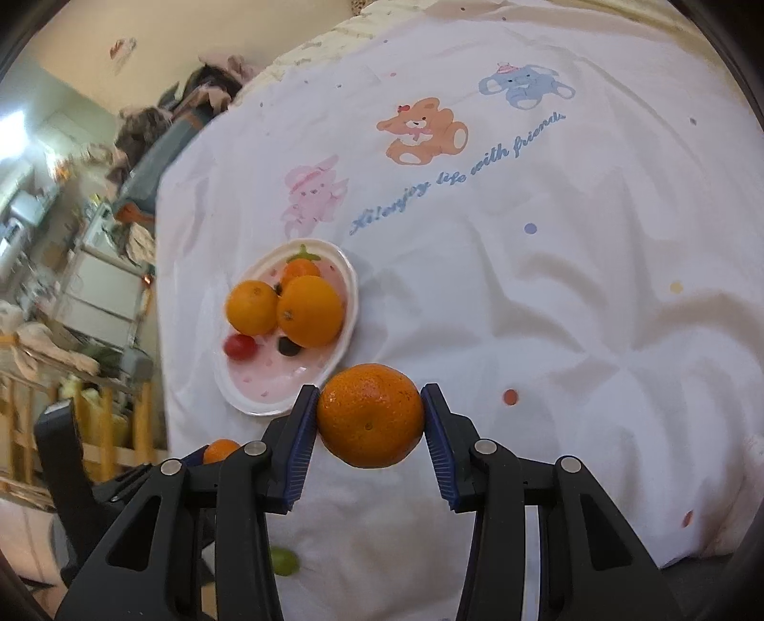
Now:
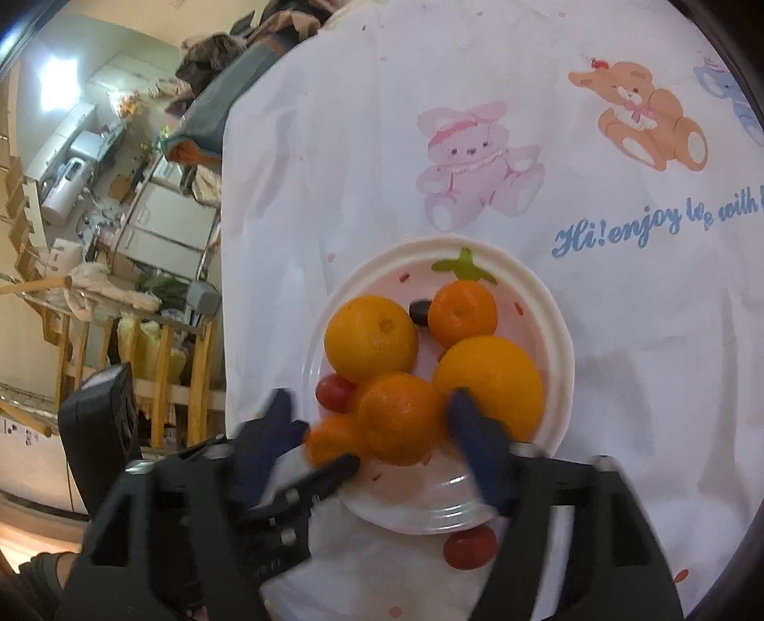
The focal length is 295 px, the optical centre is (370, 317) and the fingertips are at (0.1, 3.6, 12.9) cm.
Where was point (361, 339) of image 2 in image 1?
[243, 299]
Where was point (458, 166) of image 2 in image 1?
[305, 202]
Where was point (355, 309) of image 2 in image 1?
[240, 287]
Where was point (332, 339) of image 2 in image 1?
[228, 306]
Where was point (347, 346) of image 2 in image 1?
[236, 305]
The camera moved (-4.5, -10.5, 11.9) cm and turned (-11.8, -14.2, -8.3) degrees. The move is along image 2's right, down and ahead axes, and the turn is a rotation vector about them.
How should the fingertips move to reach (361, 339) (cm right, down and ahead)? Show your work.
Match in image 1: (243, 299)
Lens distortion: small
Corrected for the turn = (243, 299) rotated by (11.8, 14.2, 8.3) degrees = (328, 227)
Shift in y = 227 - 339 = -112 px
Pixels from centre = 227 - 317 = -90 px
Depth = (focal length × move down - pixels from centre × move ahead) / shift = (295 × (-10.5) - (-90) × 11.9) / (-112) = (-3097.5 - (-1071)) / (-112) = -2026.5 / (-112) = 18.1 cm
Right of the camera = (x - centre x) × depth / focal length = (361 - 370) × 18.1 / 295 = -0.6 cm
Down from the camera = (y - centre y) × depth / focal length = (339 - 317) × 18.1 / 295 = 1.3 cm
Offset = (right, down, depth) - fingertips = (-0.6, 1.3, 18.1) - (0.1, 3.6, 12.9) = (-0.7, -2.3, 5.2) cm
Is that point where the fingertips would close? no
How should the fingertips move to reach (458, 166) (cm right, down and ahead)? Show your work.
Match in image 1: (305, 202)
Lens distortion: too large to triangulate
Depth by eye ≈ 21.4 cm
Right of the camera ≈ 7.3 cm
Down from the camera ≈ -12.5 cm
Offset = (right, down, depth) - fingertips = (7.3, -12.5, 21.4) - (0.1, 3.6, 12.9) = (7.2, -16.1, 8.5) cm
Is that point where the fingertips would close? no
